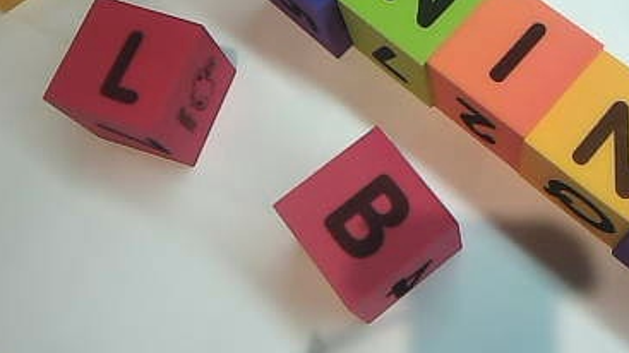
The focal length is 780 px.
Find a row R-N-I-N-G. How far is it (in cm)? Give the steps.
Location: (537, 101)
Endpoints: (489, 149), (578, 27)
Apparent size = √((578 − 489)² + (149 − 27)²) = 151 px
Real size ≈ 6.4 cm
Depth = focal length × real size / apparent size = 780 × 6.4 / 151 = 33.1 cm
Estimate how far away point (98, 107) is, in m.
0.317
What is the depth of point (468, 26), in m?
0.316
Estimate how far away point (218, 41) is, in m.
0.380
